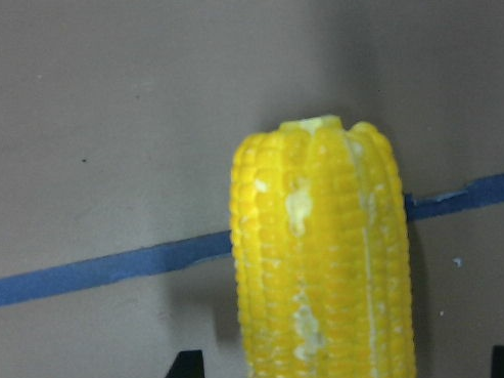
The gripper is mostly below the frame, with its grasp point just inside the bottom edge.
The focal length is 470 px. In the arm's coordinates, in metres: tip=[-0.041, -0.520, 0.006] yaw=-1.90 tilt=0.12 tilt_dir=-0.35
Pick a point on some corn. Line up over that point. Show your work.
Corn: at (321, 247)
Spot straight below the gripper: (344, 360)
Gap right in the image ≈ -0.007 m
Gap up in the image ≈ 0.043 m
Image right, in the arm's axes = (cos(yaw), sin(yaw)) = (cos(-1.90), sin(-1.90)) = (-0.323, -0.946)
Image up, in the arm's axes = (-sin(yaw), cos(yaw)) = (0.946, -0.323)
Move = gap right × image right + gap up × image up = -0.007 × (-0.323, -0.946) + 0.043 × (0.946, -0.323) = (0.043, -0.007) m
New position = tip + move = (-0.041, -0.520) + (0.043, -0.007) = (0.002, -0.527) m
Distance to move = √(0.043² + (-0.007)²) = 0.044 m
Lined up to begin with (within 0.02 m)? 0.044 ≥ 0.02, so no
